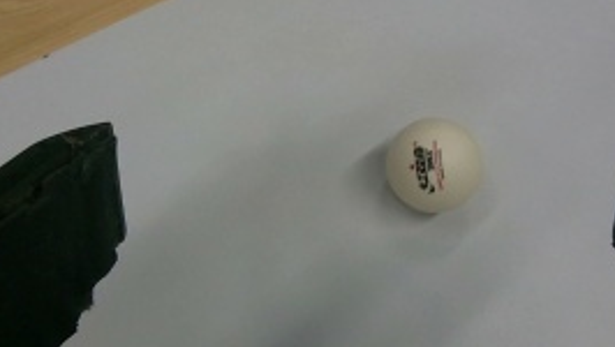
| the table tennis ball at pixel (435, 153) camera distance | 19.6 cm. |
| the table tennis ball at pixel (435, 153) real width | 3.8 cm. |
